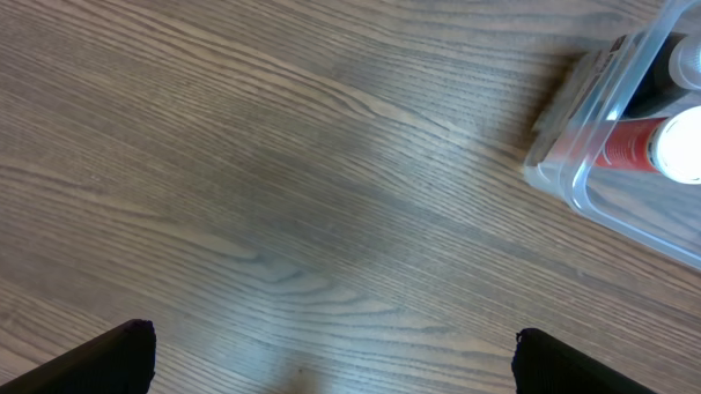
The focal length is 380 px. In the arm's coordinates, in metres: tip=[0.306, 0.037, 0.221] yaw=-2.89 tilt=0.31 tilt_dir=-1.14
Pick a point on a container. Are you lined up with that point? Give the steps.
Container: pixel (636, 201)
Spot straight below the gripper: (348, 207)
Offset right in the image ≈ 0.237 m
Offset up in the image ≈ 0.009 m
Image right, in the arm's axes = (cos(yaw), sin(yaw)) = (cos(-2.89), sin(-2.89)) = (-0.969, -0.249)
Image up, in the arm's axes = (-sin(yaw), cos(yaw)) = (0.249, -0.969)
Move = offset right × image right + offset up × image up = 0.237 × (-0.969, -0.249) + 0.009 × (0.249, -0.969) = (-0.227, -0.068) m
Goal = tip + move = (0.306, 0.037) + (-0.227, -0.068) = (0.079, -0.031) m
Distance to move = √((-0.227)² + (-0.068)²) = 0.237 m
Lined up (within 0.02 m)? 0.237 ≥ 0.02, so no
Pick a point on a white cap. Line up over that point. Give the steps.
White cap: pixel (677, 140)
Spot straight below the gripper: (348, 207)
Offset right in the image ≈ 0.150 m
Offset up in the image ≈ 0.054 m
Image right, in the arm's axes = (cos(yaw), sin(yaw)) = (cos(-2.89), sin(-2.89)) = (-0.969, -0.249)
Image up, in the arm's axes = (-sin(yaw), cos(yaw)) = (0.249, -0.969)
Move = offset right × image right + offset up × image up = 0.150 × (-0.969, -0.249) + 0.054 × (0.249, -0.969) = (-0.132, -0.090) m
Goal = tip + move = (0.306, 0.037) + (-0.132, -0.090) = (0.174, -0.053) m
Distance to move = √((-0.132)² + (-0.090)²) = 0.160 m
Lined up to begin with (within 0.02 m)? 0.160 ≥ 0.02, so no
